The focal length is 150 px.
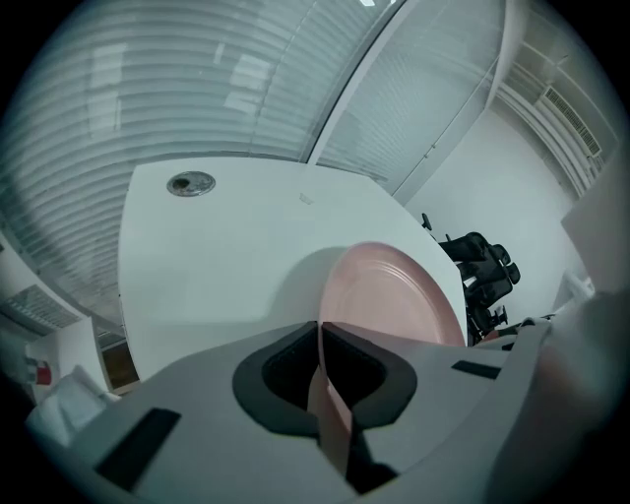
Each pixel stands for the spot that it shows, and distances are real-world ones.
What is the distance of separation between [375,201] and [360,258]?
12.89 inches

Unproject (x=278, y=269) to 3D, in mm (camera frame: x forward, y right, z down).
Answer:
(146, -37, 19)

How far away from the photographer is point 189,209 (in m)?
0.14

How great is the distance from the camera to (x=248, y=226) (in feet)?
0.53

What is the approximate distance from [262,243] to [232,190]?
0.333ft

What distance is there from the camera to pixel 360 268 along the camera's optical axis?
0.17 m

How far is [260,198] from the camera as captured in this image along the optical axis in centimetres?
20.1

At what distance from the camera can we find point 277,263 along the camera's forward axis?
15.0 centimetres

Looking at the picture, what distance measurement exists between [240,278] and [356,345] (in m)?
0.11

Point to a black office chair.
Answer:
(482,266)

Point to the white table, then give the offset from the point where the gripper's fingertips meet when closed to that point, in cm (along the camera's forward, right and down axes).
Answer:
(222, 260), offset (1.4, -9.3, -4.4)

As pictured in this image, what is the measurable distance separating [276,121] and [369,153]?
1.388 ft

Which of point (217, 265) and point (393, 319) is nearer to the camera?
point (217, 265)

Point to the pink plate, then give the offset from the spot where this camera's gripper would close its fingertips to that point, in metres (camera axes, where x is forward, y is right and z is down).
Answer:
(396,293), offset (0.070, 0.100, 0.005)

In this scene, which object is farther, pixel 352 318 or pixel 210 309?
pixel 352 318

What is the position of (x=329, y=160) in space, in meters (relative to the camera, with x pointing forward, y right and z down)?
(0.443, 0.045, -0.294)

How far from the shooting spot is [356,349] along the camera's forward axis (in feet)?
0.23

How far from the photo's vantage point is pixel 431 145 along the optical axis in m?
0.81

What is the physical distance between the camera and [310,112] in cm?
27.7
